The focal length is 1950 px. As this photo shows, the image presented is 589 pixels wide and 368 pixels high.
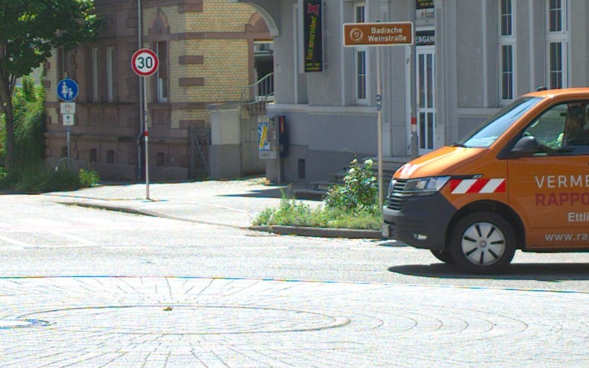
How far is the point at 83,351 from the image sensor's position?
1204 cm

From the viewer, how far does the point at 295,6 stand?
4675cm

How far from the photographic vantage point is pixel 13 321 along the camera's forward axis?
14.2m

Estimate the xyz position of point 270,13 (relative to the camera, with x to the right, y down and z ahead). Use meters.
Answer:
(-0.66, -4.65, 53.54)

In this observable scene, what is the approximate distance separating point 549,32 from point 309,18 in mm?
12940

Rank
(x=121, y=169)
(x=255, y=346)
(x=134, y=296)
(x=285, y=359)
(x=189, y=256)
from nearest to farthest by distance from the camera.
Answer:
(x=285, y=359)
(x=255, y=346)
(x=134, y=296)
(x=189, y=256)
(x=121, y=169)

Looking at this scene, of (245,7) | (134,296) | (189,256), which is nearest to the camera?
(134,296)

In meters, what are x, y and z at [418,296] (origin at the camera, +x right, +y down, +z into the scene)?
(1.09, 0.98, 17.20)

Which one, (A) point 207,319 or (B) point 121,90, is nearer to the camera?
(A) point 207,319

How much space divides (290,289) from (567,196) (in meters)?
3.73

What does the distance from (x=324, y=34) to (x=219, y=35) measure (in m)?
11.3

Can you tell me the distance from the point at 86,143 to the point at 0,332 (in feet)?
157

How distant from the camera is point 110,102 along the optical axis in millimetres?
57987

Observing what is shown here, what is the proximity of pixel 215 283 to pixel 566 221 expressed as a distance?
3990 mm

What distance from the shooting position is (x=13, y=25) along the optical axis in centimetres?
5442

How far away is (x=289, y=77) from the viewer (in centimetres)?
4714

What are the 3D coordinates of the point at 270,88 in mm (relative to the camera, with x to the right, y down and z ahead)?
(-660, -2614, 53613)

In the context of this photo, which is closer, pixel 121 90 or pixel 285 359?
pixel 285 359

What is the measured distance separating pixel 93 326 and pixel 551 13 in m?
21.6

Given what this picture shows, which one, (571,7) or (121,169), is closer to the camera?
(571,7)

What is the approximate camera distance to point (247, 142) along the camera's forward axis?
164 ft

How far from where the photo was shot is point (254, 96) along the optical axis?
53.5 meters

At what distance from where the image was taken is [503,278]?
64.9ft
